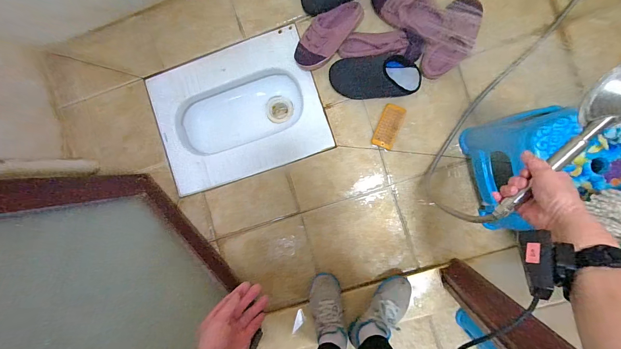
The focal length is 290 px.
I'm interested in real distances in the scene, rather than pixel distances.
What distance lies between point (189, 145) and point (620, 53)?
1.27 m

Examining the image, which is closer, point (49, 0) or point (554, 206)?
point (554, 206)

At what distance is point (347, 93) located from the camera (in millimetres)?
905

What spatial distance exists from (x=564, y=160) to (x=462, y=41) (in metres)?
0.59

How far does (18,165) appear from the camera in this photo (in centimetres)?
77.9

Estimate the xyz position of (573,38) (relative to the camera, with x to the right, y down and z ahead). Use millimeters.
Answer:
(760, -393, 836)

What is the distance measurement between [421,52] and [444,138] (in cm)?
26.6

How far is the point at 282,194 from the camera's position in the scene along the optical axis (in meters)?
0.93

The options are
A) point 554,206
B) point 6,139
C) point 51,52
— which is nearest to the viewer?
point 554,206

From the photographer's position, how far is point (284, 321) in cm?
89.2

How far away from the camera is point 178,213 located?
93.7 cm

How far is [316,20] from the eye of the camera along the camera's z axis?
2.896ft

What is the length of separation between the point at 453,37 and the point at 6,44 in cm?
120.7

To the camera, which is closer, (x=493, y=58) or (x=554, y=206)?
(x=554, y=206)

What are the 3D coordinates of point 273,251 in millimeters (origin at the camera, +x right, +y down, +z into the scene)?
(-119, 248, 936)

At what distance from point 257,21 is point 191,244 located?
2.385 feet

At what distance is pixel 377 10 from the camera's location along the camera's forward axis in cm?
89.3

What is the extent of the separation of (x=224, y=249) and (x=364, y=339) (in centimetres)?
49.8

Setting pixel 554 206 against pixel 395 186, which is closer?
pixel 554 206

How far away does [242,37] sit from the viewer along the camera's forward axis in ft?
3.06

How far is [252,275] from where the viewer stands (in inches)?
36.66

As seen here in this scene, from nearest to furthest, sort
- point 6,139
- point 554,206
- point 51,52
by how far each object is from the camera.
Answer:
point 554,206 → point 6,139 → point 51,52

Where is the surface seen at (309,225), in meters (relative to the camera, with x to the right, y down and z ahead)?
(-0.003, 0.163, 0.917)
